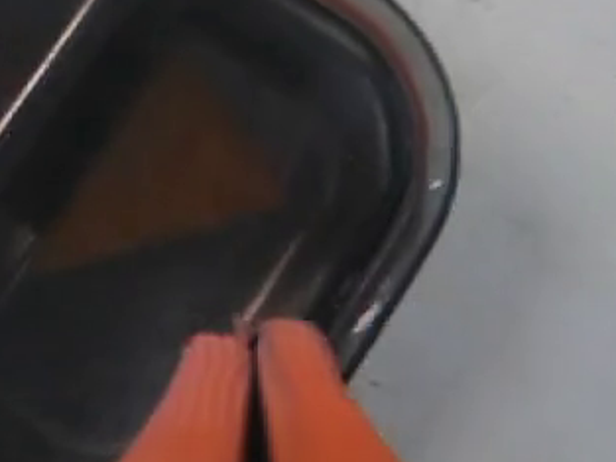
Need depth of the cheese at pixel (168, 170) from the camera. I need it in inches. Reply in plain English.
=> The cheese at pixel (168, 170) has a depth from the camera of 9.8 in.
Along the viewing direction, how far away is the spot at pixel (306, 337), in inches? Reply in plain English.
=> Measured from the camera, the spot at pixel (306, 337) is 4.4 in away.
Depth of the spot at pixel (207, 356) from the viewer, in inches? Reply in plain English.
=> The camera is separated from the spot at pixel (207, 356) by 4.2 in.
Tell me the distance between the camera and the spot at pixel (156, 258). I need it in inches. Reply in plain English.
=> The range from the camera to the spot at pixel (156, 258) is 10.0 in.
